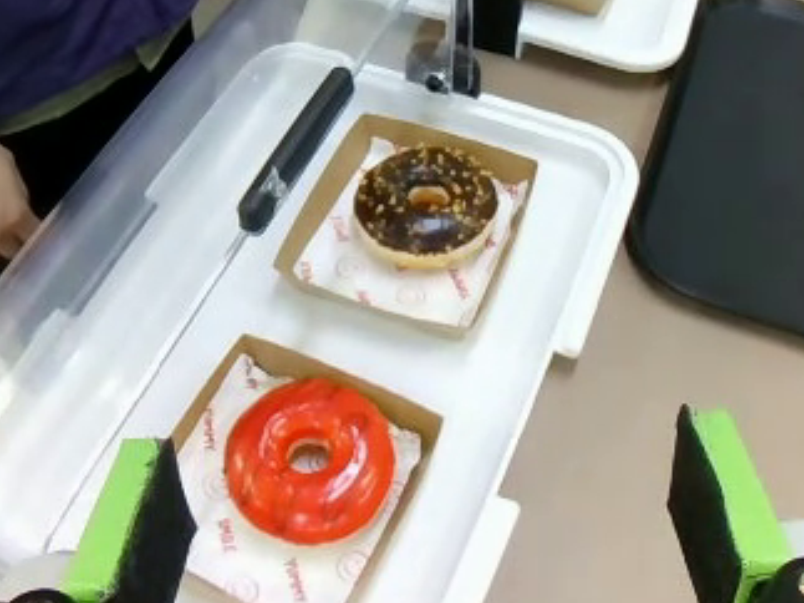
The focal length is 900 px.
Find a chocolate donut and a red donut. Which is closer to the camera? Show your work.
Chocolate donut: pixel (426, 203), depth ≈ 58.3 cm
Red donut: pixel (327, 419), depth ≈ 47.2 cm
Comparison: 47.2 < 58.3
Closer to the camera: red donut
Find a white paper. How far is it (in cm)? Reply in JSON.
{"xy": [299, 584], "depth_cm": 44.6}
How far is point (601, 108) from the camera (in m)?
0.669
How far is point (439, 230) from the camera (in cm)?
56.9
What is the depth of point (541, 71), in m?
0.694
